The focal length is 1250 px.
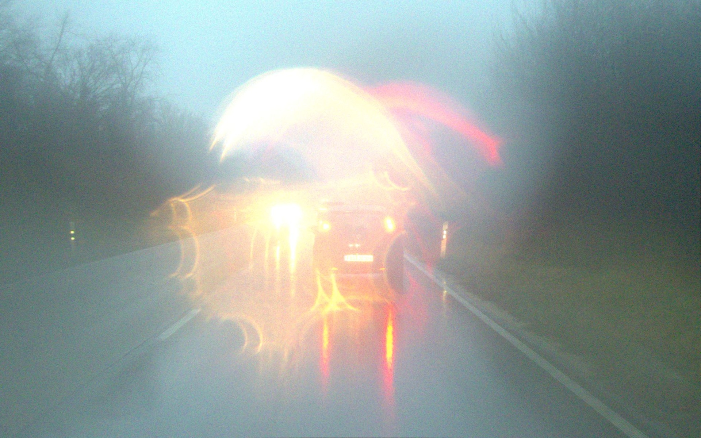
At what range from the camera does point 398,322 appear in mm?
21911

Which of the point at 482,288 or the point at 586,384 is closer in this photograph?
the point at 586,384

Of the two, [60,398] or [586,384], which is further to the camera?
[586,384]

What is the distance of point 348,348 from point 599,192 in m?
10.5

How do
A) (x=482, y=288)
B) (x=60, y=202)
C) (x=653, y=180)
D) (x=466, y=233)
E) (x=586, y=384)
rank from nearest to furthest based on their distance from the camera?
(x=586, y=384), (x=482, y=288), (x=653, y=180), (x=466, y=233), (x=60, y=202)

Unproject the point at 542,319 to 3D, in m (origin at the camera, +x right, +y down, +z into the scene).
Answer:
(2.46, 1.32, 15.81)

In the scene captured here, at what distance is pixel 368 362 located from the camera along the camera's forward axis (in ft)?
72.1

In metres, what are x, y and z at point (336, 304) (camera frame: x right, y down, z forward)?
(-0.21, 1.56, 21.83)

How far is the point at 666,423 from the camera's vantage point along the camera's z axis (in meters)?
8.73

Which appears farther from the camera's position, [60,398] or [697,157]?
[697,157]

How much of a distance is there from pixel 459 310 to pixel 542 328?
1584 cm

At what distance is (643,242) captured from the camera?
28.4 meters

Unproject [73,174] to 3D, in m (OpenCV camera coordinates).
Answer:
(-9.77, -1.42, 44.49)

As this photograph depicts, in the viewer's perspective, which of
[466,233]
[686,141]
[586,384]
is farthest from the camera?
[466,233]

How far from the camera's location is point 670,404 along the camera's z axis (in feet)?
30.8

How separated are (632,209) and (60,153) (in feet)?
71.7

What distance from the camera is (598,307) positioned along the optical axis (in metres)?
17.7

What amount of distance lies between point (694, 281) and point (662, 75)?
789 centimetres

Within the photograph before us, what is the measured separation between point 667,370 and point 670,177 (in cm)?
2277

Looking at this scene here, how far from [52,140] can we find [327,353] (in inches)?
984

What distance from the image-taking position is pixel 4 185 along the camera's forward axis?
38.5 metres

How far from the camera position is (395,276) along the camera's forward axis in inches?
863

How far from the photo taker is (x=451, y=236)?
103 ft
